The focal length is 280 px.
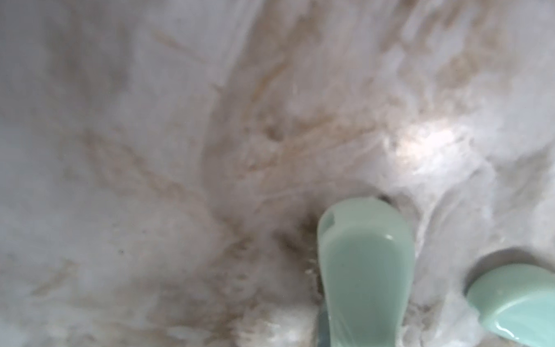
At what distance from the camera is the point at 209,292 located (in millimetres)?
76

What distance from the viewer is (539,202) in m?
0.058

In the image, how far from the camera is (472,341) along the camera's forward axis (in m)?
0.083

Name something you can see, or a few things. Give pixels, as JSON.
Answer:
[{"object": "mint-blue fruit knife", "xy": [358, 293]}]

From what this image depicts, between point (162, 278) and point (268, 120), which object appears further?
point (162, 278)

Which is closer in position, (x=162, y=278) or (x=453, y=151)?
(x=453, y=151)

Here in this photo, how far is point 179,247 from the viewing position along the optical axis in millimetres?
69

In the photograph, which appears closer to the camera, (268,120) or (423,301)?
(268,120)

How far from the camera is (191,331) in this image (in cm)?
8.4

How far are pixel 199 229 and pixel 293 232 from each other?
0.022 meters

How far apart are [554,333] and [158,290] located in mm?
112

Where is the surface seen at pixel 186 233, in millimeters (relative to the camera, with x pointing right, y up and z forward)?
(-20, -13, 67)

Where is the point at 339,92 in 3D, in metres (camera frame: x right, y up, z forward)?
(0.011, 0.013, 0.051)

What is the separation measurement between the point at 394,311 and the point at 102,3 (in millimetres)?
79

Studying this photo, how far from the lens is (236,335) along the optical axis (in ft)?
0.277

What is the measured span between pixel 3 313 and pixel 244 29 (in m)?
0.095

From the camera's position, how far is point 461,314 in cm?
7.7

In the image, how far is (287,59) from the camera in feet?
0.161
